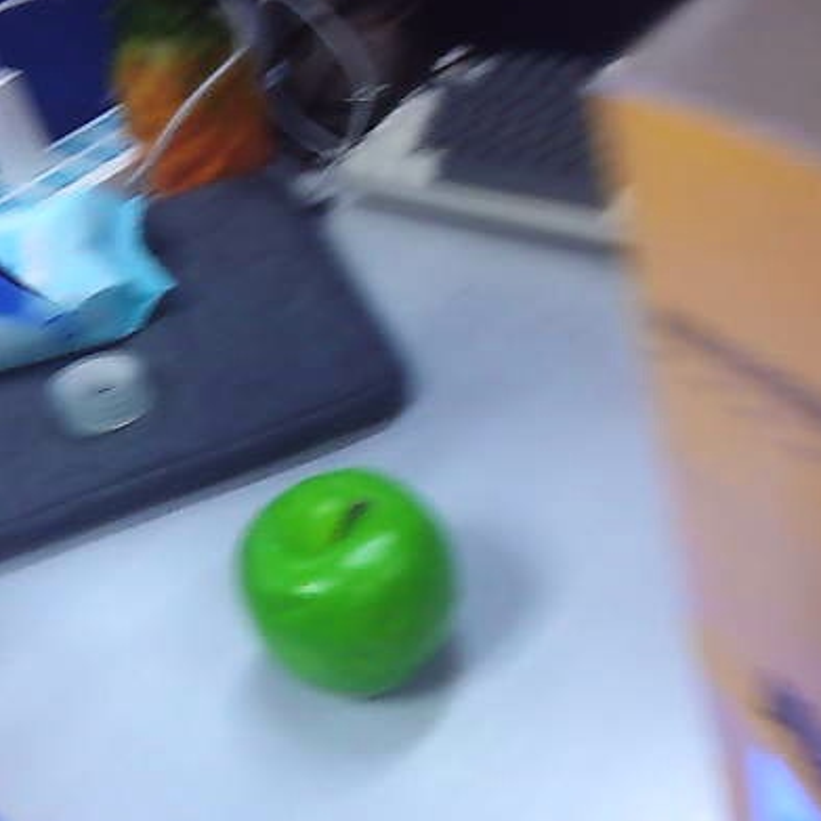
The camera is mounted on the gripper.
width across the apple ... 3 inches
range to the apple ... 13 inches
